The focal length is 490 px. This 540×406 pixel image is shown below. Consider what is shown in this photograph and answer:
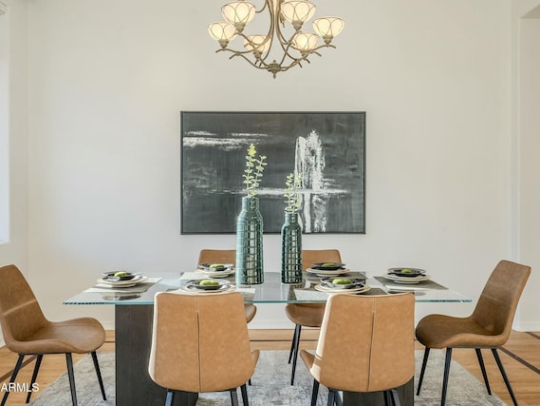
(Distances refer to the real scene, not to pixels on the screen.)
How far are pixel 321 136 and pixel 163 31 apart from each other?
1694mm

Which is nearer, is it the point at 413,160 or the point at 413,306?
the point at 413,306

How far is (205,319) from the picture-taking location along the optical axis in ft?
6.29

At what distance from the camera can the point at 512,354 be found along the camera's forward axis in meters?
3.70

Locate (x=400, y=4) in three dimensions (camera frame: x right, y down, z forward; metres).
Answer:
(1.19, -1.80, 4.42)

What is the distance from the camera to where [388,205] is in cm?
444

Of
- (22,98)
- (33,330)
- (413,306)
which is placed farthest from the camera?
(22,98)

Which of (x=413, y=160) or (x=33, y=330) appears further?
(x=413, y=160)

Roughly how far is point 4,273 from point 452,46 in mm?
3999

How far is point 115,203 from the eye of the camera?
440 centimetres

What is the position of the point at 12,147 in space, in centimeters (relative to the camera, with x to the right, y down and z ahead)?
(-215, -46, 411)

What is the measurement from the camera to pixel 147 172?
4.40 metres

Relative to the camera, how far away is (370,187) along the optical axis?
14.5 ft

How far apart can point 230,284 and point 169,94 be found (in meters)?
2.43

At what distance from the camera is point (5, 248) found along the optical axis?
3.97 metres

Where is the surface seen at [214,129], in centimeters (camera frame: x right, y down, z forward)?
(-50, -65, 436)

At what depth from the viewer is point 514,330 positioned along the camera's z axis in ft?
14.4

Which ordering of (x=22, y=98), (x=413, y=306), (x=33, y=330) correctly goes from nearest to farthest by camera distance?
(x=413, y=306) < (x=33, y=330) < (x=22, y=98)

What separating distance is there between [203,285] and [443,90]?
3.13 meters

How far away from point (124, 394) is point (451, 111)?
356 cm

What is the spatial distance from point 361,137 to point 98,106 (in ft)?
7.78

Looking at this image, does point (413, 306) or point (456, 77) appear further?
point (456, 77)

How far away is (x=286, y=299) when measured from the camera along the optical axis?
2.26m
